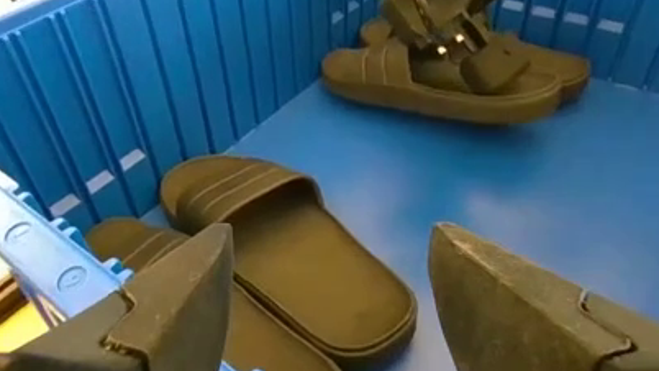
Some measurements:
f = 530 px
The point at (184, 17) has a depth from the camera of 39.9 cm.
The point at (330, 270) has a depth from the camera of 37.5 cm.
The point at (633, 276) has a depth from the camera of 40.2 cm.
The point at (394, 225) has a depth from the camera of 44.0 cm.
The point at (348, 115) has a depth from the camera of 54.8 cm.
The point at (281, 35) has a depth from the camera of 51.0 cm.
